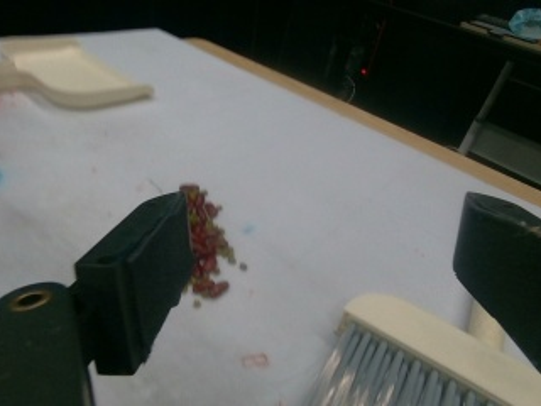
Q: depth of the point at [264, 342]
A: about 20.8 cm
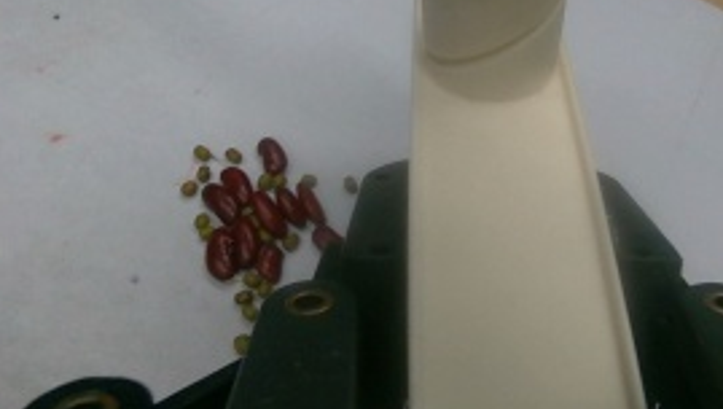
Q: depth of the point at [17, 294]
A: about 16.3 cm
